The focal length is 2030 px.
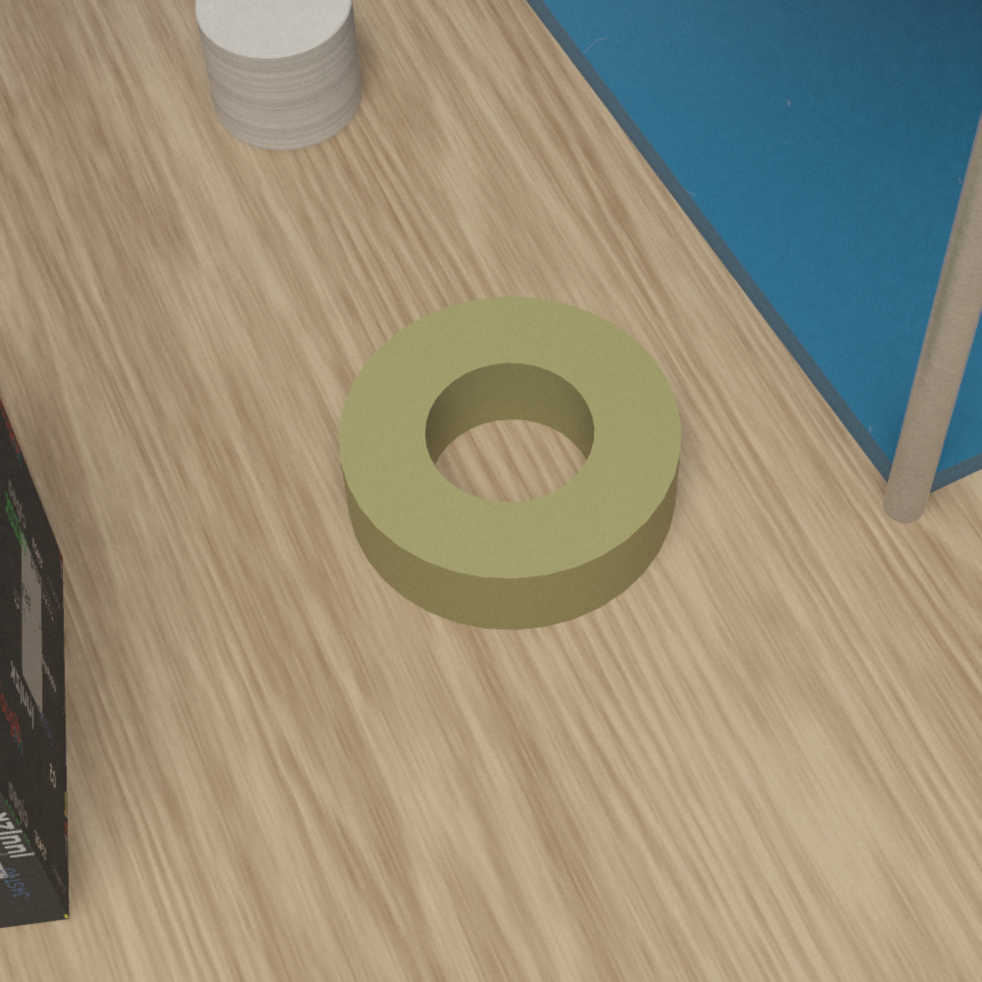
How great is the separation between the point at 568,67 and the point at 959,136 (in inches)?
3.50

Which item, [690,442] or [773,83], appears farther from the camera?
[773,83]

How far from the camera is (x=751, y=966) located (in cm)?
34.5

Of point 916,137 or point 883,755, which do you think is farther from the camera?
point 916,137

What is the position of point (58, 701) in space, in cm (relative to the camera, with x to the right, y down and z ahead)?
(-7.8, 3.8, 36.8)

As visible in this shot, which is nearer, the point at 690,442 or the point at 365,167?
the point at 690,442

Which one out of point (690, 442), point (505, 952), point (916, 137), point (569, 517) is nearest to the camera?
point (505, 952)

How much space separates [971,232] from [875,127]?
4.90 inches

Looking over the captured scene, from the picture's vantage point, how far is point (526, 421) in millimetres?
408

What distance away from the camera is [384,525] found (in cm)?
37.3

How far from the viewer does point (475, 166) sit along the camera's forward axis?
0.445 meters

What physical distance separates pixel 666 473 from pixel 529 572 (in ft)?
0.109

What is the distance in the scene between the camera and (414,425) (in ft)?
1.262

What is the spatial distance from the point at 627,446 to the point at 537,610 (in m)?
0.035

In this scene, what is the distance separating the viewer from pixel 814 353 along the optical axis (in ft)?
1.334

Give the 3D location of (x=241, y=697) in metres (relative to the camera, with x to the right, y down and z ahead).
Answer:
(-0.046, 0.038, 0.376)

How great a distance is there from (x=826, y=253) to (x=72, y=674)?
17.4cm

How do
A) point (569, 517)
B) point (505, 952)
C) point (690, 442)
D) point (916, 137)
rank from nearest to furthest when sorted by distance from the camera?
point (505, 952) → point (569, 517) → point (690, 442) → point (916, 137)

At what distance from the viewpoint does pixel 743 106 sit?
444 mm

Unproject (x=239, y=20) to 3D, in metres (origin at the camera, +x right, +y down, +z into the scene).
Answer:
(-0.053, -0.100, 0.431)

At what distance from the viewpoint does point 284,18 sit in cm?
43.1

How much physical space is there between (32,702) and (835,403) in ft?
0.548

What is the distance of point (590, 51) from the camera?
45.4 centimetres
